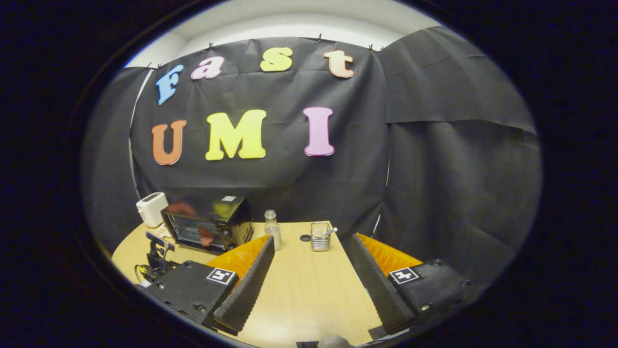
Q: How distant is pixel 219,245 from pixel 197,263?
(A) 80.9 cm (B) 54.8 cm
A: B
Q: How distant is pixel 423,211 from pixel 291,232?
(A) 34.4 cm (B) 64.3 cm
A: B
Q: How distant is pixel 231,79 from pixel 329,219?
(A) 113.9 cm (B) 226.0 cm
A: A
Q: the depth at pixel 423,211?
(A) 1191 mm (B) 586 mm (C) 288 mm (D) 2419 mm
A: B
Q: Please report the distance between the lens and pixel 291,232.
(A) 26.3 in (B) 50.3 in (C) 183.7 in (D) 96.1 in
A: A
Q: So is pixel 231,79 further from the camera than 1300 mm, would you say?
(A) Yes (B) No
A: B
